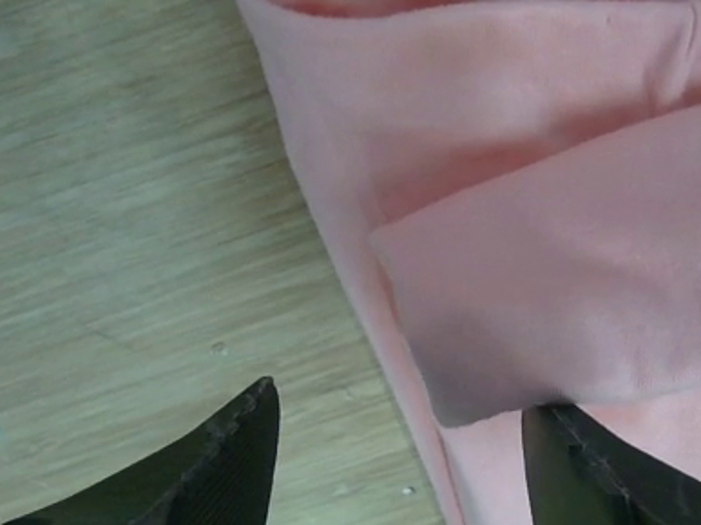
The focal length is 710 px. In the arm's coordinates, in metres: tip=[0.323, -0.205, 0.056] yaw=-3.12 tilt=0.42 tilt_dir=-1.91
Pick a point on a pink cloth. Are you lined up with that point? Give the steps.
Pink cloth: pixel (643, 140)
Where the gripper would land: (384, 315)
Error right in the image: about 0.053 m
Error up in the image: about 0.049 m
Image right, in the arm's axes = (cos(yaw), sin(yaw)) = (cos(-3.12), sin(-3.12)) = (-1.000, -0.022)
Image up, in the arm's axes = (-sin(yaw), cos(yaw)) = (0.022, -1.000)
Move = error right * image right + error up * image up = 0.053 * (-1.000, -0.022) + 0.049 * (0.022, -1.000) = (-0.052, -0.050) m
Target = tip + move = (0.323, -0.205) + (-0.052, -0.050) = (0.271, -0.255) m
Length of the move = sqrt((-0.052)^2 + (-0.050)^2) = 0.072 m
Lined up (within 0.02 m)? 0.072 >= 0.02, so no
